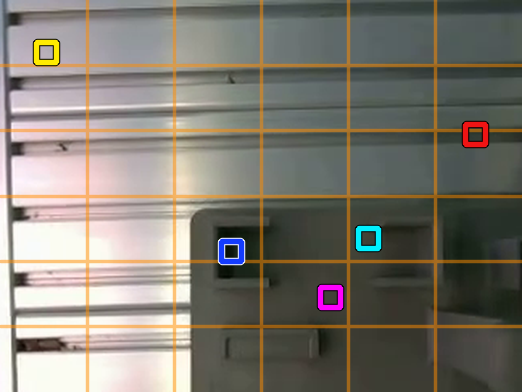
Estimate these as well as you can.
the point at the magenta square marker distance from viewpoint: 374 millimetres
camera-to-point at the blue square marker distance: 378 millimetres
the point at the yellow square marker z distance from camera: 403 millimetres
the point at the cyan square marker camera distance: 377 millimetres
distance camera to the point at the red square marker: 393 millimetres
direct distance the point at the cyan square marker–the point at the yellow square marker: 225 millimetres
